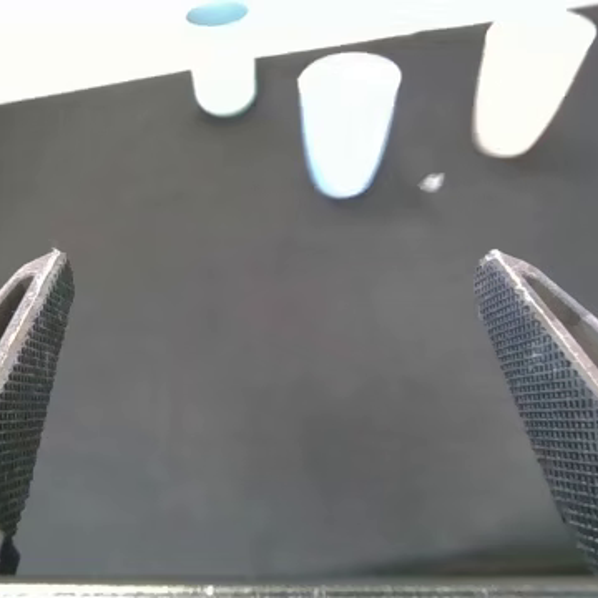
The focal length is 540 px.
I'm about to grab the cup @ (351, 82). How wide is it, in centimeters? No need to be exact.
7 cm

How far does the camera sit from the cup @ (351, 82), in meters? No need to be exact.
0.46 m

